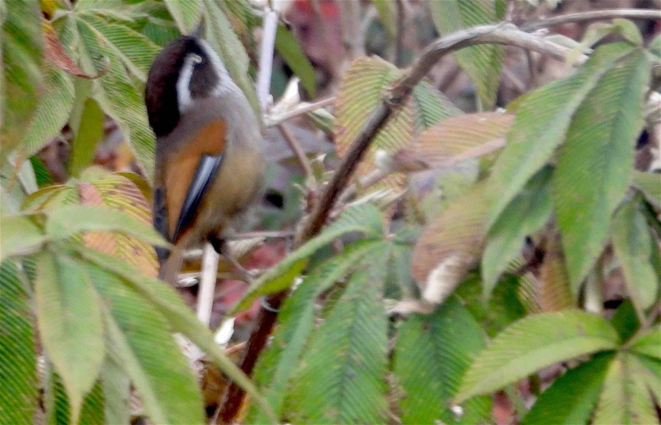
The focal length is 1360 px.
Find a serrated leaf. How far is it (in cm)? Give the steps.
Location: (600, 161)
Edges: (574, 294), (632, 52)
Apparent size = √((632 - 574)² + (294 - 52)²) = 249 px
True size ≈ 7.5 cm
Depth = focal length · true size / apparent size = 1360 · 7.5 / 249 = 41.0 cm
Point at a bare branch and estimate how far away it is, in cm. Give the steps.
Location: (402, 97)
Edges: (297, 238), (513, 26)
Apparent size = √((513 - 297)² + (238 - 26)²) = 303 px
True size ≈ 10.1 cm
Depth = focal length · true size / apparent size = 1360 · 10.1 / 303 = 45.3 cm
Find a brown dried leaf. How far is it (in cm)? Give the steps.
Location: (360, 108)
Edges: (360, 58), (386, 187)
Apparent size = √((386 - 360)² + (187 - 58)²) = 132 px
True size ≈ 5.0 cm
Depth = focal length · true size / apparent size = 1360 · 5.0 / 132 = 51.5 cm
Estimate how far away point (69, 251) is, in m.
0.40
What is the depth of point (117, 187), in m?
0.53
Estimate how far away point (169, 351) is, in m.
0.40
